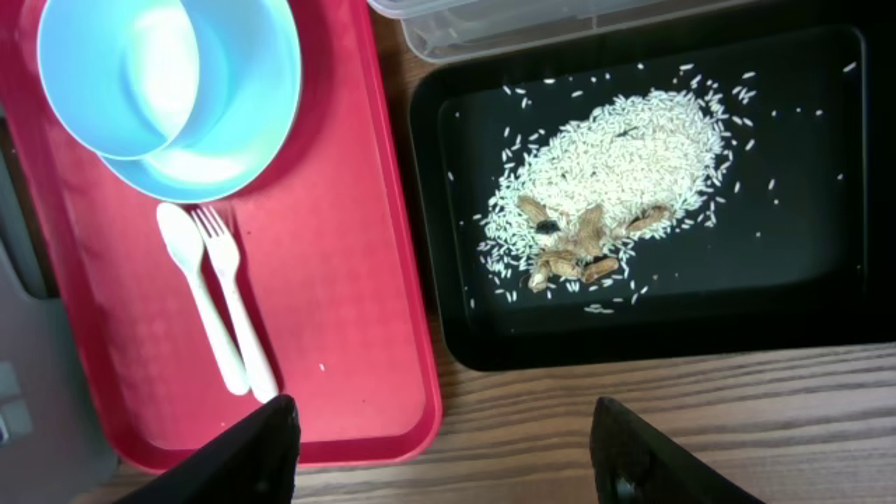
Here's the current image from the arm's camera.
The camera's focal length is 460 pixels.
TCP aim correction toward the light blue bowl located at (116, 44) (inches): left by 9.3 / up by 2.8
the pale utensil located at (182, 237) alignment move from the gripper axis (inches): left by 7.9 / down by 2.4
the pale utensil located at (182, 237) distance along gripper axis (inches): 9.6
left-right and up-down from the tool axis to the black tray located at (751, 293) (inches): right by 7.6 / down by 2.8
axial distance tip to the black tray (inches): 7.0
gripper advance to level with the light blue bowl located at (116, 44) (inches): 11.1
